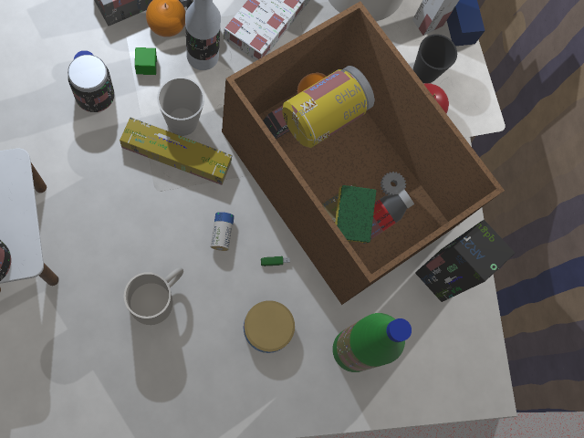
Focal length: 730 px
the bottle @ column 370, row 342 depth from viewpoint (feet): 3.4
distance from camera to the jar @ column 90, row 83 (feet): 4.0
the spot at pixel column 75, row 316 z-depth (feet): 4.0
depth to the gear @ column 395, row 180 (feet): 4.4
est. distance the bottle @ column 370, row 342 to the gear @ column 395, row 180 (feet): 1.3
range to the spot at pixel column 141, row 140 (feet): 4.2
